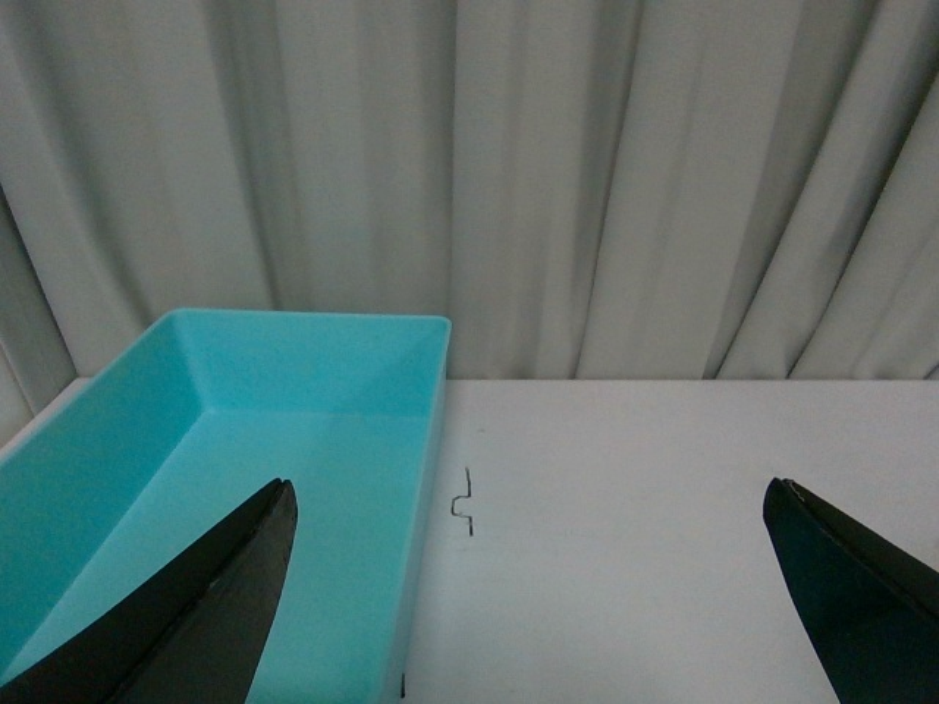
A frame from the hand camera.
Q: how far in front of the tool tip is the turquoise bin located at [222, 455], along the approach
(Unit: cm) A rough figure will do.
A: 31 cm
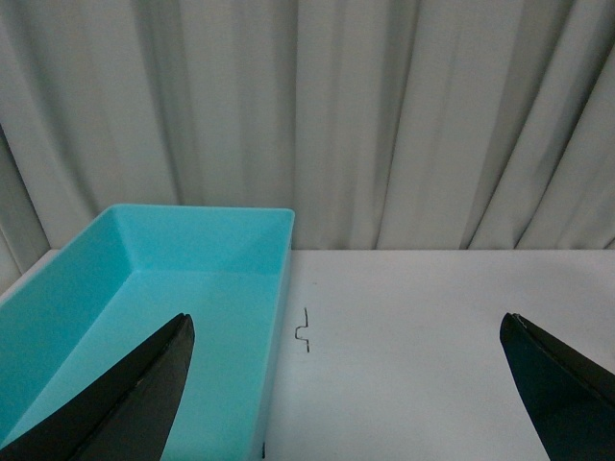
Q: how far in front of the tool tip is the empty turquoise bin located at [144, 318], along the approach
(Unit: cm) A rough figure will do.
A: 27 cm
